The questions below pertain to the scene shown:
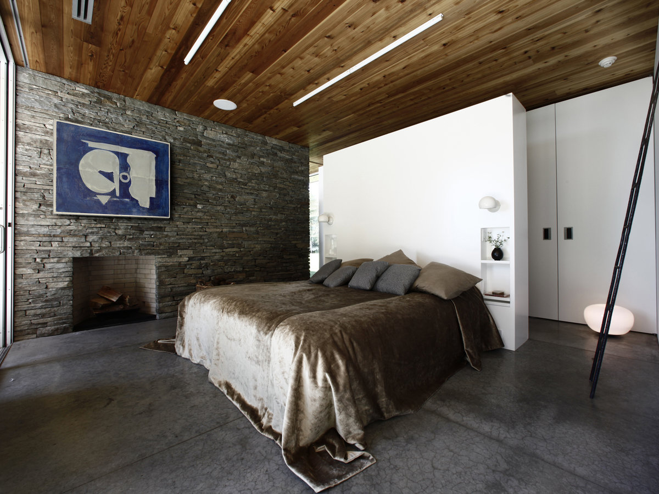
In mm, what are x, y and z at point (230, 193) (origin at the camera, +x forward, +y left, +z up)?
(5125, 1558, 849)

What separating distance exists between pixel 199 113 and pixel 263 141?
1.16 m

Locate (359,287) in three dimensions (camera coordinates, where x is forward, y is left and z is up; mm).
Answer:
(3151, -310, -401)

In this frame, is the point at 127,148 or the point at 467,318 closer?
the point at 467,318

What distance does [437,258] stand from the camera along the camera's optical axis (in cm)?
357

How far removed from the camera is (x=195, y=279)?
476 centimetres

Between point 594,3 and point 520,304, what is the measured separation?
2576mm

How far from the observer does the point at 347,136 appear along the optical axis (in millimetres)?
5701

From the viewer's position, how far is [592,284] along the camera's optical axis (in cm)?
375

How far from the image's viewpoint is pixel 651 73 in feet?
10.9

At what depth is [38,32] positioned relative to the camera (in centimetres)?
298

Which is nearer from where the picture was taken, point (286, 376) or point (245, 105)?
point (286, 376)

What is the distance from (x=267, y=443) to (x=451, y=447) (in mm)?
953

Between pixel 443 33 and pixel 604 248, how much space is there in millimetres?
3104

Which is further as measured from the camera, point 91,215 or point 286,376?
point 91,215

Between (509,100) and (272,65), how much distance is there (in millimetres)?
2412

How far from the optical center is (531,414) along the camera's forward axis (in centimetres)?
186

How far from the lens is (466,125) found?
332 centimetres

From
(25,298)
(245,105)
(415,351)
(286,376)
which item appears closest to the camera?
(286,376)

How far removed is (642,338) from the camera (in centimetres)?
325

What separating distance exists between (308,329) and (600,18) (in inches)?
134

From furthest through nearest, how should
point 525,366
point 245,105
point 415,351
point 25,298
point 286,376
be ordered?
point 245,105, point 25,298, point 525,366, point 415,351, point 286,376

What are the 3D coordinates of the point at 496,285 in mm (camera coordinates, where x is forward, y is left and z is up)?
(3309, -1790, -413)
